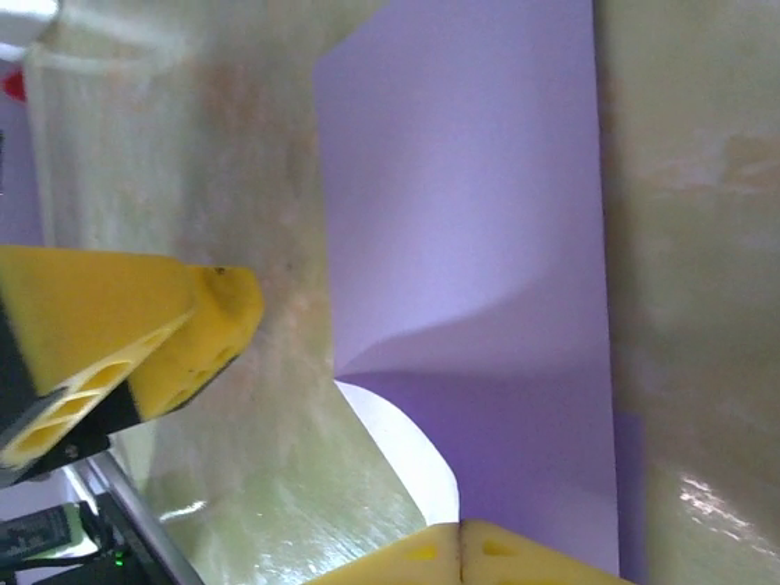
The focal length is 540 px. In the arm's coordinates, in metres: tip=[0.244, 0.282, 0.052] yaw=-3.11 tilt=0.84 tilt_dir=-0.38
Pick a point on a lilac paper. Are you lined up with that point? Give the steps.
Lilac paper: pixel (456, 105)
Spot straight below the gripper: (578, 484)
Gap right in the picture ~ -0.034 m
Gap up in the picture ~ 0.086 m
Picture right, in the arm's axes = (cos(yaw), sin(yaw)) = (cos(-3.11), sin(-3.11)) = (-1.000, -0.032)
Picture up, in the arm's axes = (-sin(yaw), cos(yaw)) = (0.032, -1.000)
Move = gap right * picture right + gap up * picture up = -0.034 * (-1.000, -0.032) + 0.086 * (0.032, -1.000) = (0.037, -0.085) m
New position = tip + move = (0.244, 0.282) + (0.037, -0.085) = (0.281, 0.197) m
Length of the move = sqrt(0.037**2 + (-0.085)**2) = 0.093 m
Lined up (within 0.02 m)? 0.093 >= 0.02, so no
